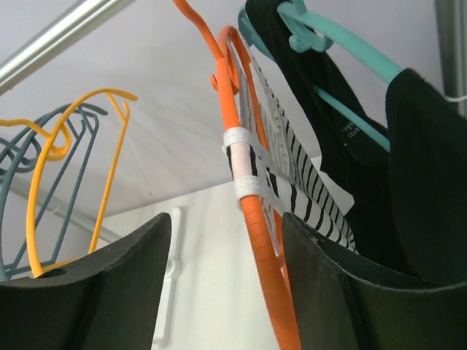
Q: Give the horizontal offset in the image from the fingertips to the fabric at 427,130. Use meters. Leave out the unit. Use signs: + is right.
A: +0.104
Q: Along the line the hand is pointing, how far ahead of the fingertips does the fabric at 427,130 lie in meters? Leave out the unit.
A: 0.032
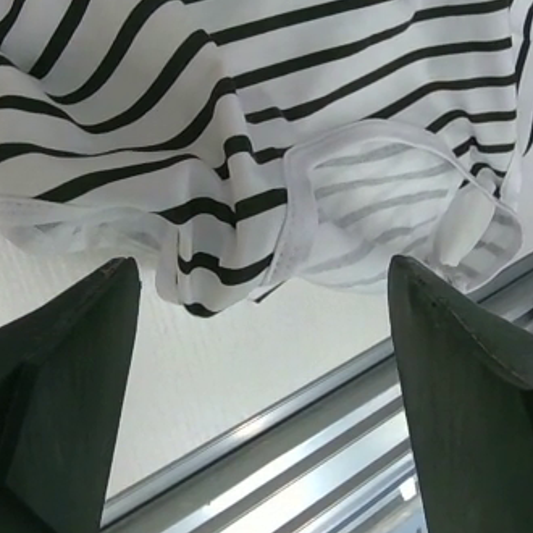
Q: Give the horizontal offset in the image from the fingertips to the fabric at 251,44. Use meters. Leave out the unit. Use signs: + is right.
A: -0.004
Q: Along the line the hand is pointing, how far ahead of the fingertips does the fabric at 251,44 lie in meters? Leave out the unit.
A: 0.121
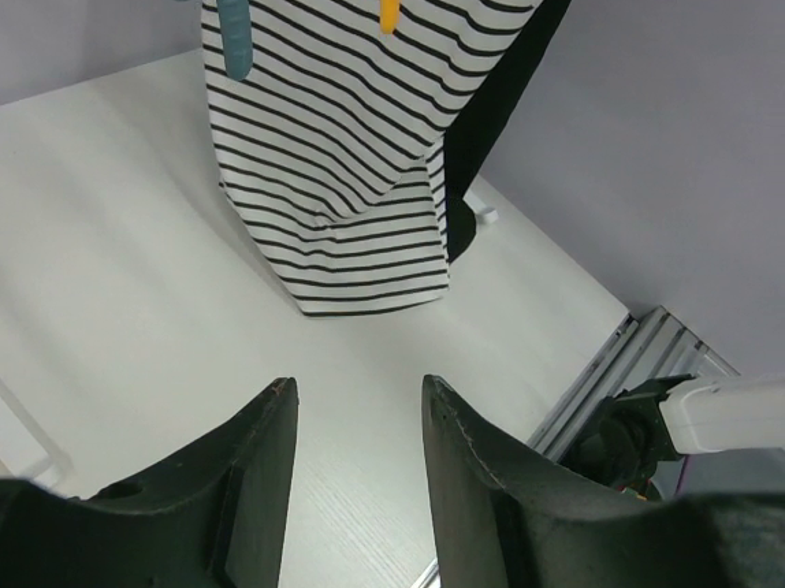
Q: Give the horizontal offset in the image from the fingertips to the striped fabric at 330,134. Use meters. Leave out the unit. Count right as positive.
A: -0.030
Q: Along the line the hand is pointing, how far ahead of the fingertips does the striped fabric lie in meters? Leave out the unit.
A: 0.413
